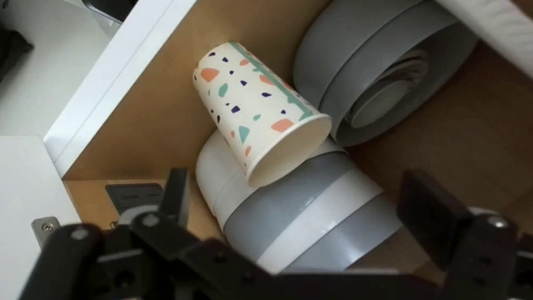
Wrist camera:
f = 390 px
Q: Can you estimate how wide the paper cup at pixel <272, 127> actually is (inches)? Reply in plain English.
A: The true width of the paper cup at pixel <272, 127> is 2.7 inches.
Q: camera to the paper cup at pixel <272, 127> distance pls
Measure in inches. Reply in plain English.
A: The paper cup at pixel <272, 127> has a depth from the camera of 11.8 inches.
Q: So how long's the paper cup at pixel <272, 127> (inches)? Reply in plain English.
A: The real-world length of the paper cup at pixel <272, 127> comes to approximately 4.9 inches.
